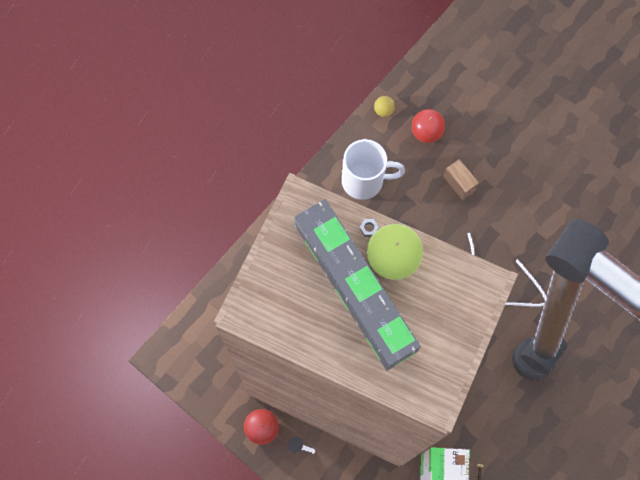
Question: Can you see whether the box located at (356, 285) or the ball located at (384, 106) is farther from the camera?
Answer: the ball

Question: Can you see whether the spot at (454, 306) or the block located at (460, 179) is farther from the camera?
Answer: the block located at (460, 179)

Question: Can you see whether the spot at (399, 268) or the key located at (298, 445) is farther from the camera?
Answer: the key located at (298, 445)

